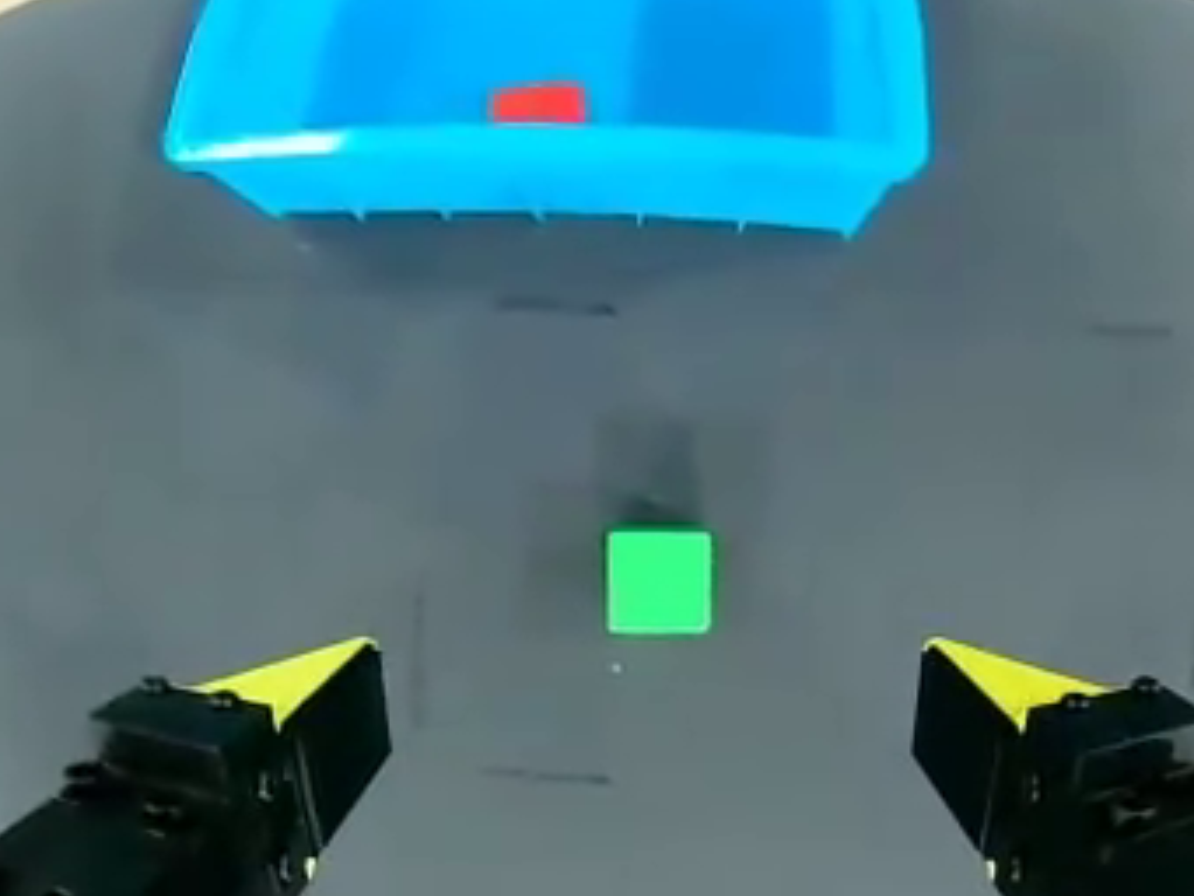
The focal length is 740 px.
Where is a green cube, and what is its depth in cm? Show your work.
Location: (660, 579)
Edge pixels: (658, 526), (658, 635)
Apparent span = 635 − 526 = 109 px
True span ≈ 3.1 cm
Depth = focal length × true span / apparent span = 740 × 3.1 / 109 = 21.0 cm
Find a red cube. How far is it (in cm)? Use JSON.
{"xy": [540, 103], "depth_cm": 21.6}
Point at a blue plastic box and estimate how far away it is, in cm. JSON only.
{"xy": [554, 197], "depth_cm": 22.7}
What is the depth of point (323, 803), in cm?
7.9
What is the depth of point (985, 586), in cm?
23.2
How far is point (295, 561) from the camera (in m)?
0.229
